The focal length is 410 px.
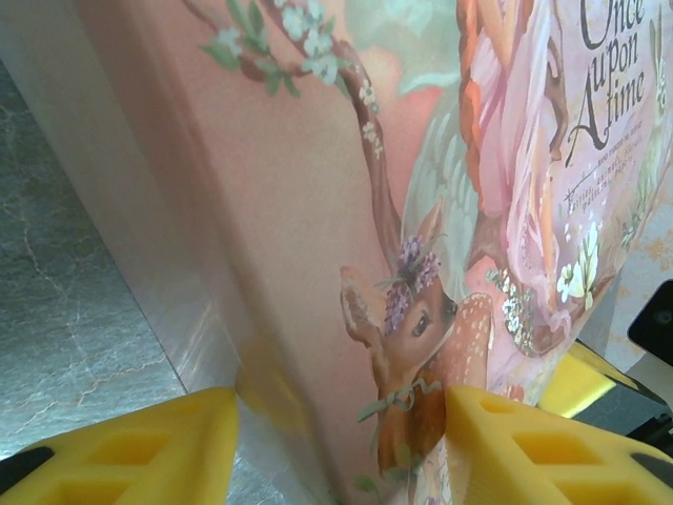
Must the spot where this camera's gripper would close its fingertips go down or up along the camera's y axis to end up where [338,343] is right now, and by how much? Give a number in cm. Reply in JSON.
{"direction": "up", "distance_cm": 2.0}

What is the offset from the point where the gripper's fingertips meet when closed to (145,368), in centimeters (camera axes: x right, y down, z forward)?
(-6.0, 0.2, 3.6)

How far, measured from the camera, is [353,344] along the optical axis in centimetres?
6.9

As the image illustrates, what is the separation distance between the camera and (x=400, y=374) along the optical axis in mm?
78

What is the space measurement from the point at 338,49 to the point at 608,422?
0.204m

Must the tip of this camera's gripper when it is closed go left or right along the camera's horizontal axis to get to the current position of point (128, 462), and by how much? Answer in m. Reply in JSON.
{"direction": "left", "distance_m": 0.037}

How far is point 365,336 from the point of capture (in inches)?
2.79

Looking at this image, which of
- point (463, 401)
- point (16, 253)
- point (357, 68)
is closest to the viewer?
point (357, 68)

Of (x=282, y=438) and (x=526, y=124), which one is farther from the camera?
(x=526, y=124)

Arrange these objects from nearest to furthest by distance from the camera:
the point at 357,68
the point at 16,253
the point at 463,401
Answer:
the point at 357,68 → the point at 463,401 → the point at 16,253

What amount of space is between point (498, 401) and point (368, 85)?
64mm

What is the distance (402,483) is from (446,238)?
51mm

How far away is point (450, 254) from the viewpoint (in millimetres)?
85

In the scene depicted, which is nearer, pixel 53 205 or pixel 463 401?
pixel 463 401

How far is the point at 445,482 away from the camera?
9.6cm

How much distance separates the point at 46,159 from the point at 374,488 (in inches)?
4.29

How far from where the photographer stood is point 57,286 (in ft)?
0.360

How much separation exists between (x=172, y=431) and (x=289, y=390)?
0.88 inches

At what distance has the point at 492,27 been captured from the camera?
3.25 inches

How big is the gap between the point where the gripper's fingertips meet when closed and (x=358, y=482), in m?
0.020

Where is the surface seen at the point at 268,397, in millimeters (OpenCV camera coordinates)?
(-11, 26, 74)

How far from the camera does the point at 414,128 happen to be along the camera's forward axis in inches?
2.83

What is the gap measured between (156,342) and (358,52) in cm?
10.8

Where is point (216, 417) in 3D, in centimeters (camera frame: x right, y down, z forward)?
(-2.2, 3.1, 7.9)

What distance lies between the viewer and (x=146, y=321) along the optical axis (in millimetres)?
127

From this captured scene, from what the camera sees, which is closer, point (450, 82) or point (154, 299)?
point (450, 82)

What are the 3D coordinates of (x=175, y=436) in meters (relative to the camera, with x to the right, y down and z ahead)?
(-0.026, 0.031, 0.069)
